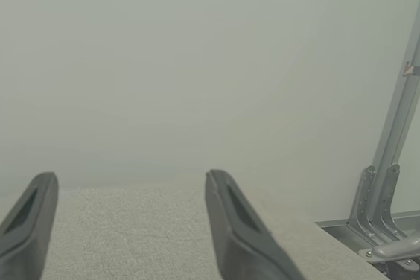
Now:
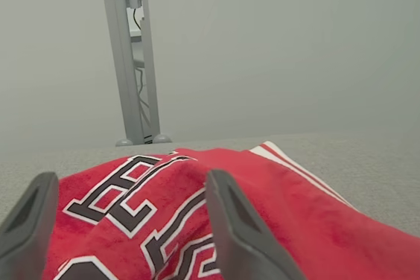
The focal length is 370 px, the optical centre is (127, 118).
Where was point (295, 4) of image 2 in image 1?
[96, 69]
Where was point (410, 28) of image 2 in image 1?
[183, 95]
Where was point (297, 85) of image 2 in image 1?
[100, 137]
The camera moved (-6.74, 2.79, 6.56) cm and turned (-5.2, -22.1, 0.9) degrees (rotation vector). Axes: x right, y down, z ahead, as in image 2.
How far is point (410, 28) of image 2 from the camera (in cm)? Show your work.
Match in image 1: (183, 95)
Lens distortion: too large to triangulate
Estimated depth ≈ 58.2 cm
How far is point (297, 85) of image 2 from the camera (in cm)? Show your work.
Match in image 1: (100, 137)
Lens distortion: small
Corrected for the turn = (100, 137) rotated by (5.2, 22.1, -0.9) degrees = (247, 102)
Shift in x = 247 − 297 = -50 px
Pixels from centre = 247 − 127 = 120 px
Depth = (focal length × move right − pixels from centre × move ahead) / shift = (370 × (-6.74) − 120 × 6.56) / (-50) = (-2493.8 − 787.2) / (-50) = -3281 / (-50) = 65.6 cm
